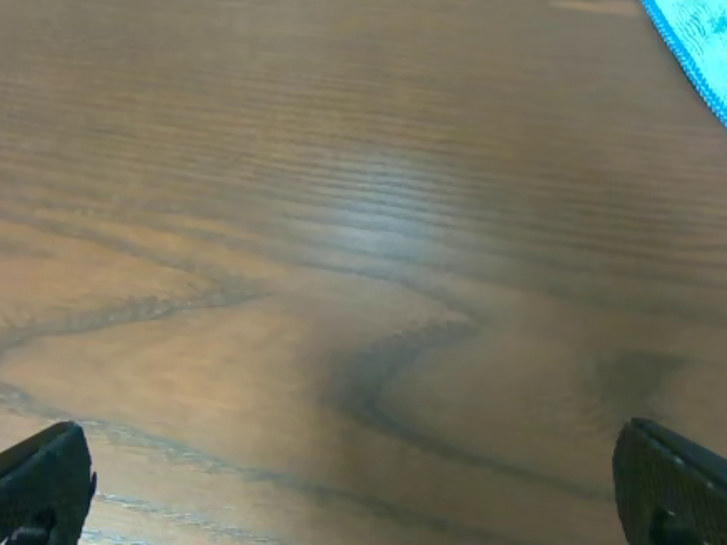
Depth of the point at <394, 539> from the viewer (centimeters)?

17 centimeters

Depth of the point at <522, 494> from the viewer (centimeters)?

18 centimeters

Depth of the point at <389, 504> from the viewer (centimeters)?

18 centimeters

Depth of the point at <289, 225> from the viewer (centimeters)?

22 centimeters

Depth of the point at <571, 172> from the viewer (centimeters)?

23 centimeters

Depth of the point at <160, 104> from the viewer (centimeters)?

24 centimeters

